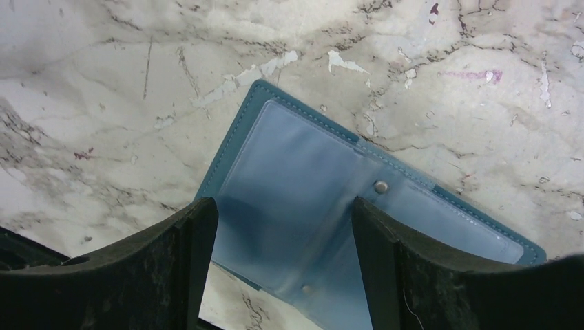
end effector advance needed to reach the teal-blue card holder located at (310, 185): 1.0 cm
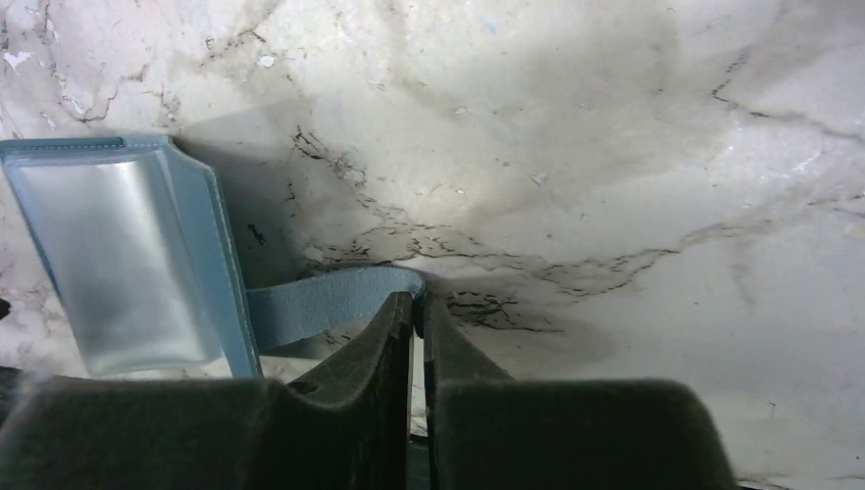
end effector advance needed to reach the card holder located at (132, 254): 2.9 cm
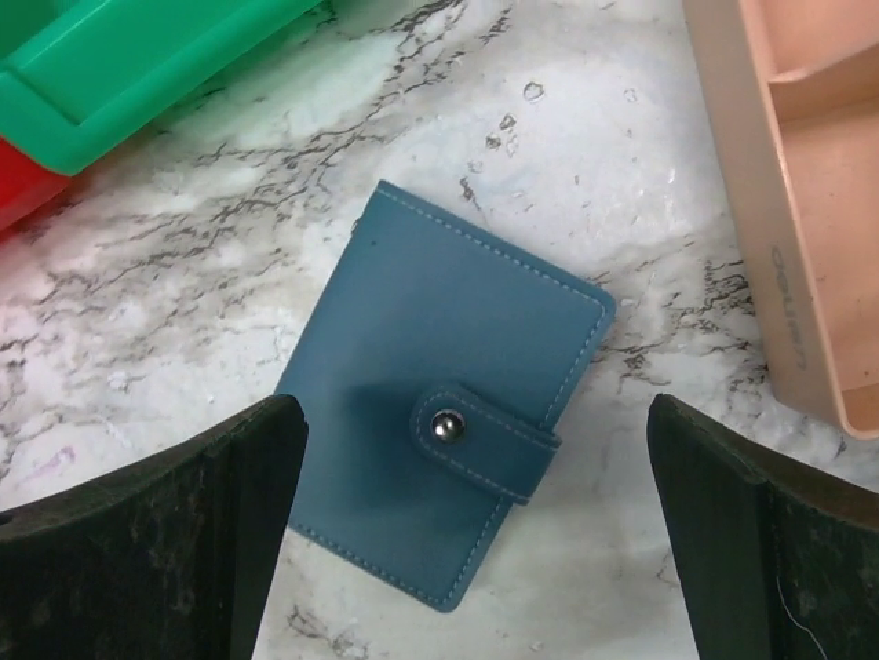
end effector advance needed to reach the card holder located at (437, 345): 2.4 cm
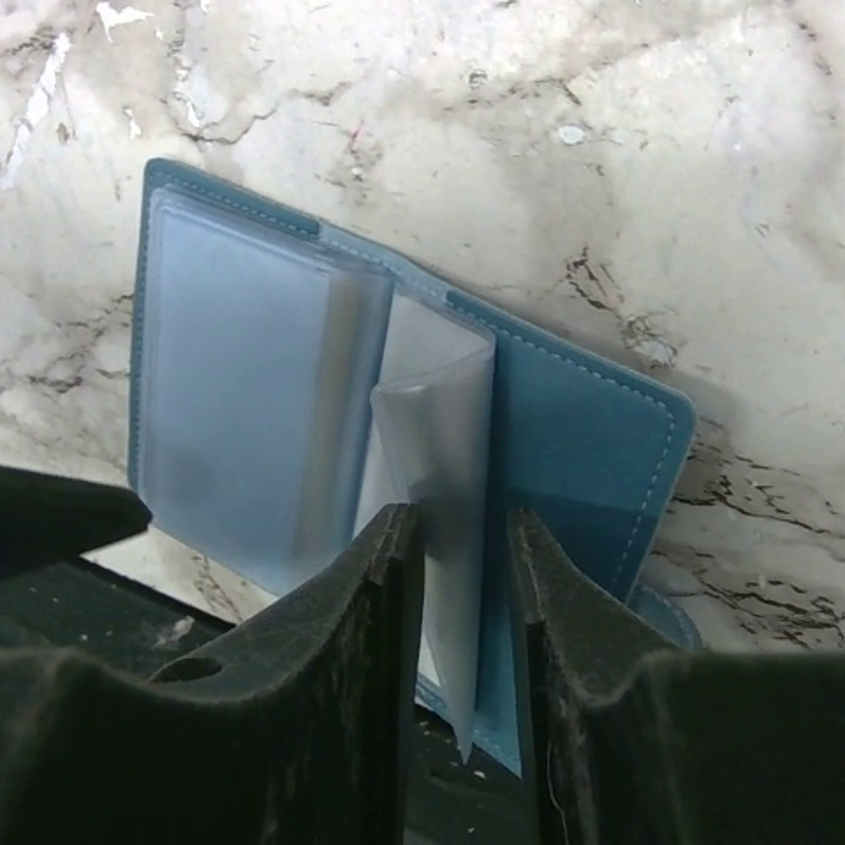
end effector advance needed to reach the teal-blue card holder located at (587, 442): 1.4 cm
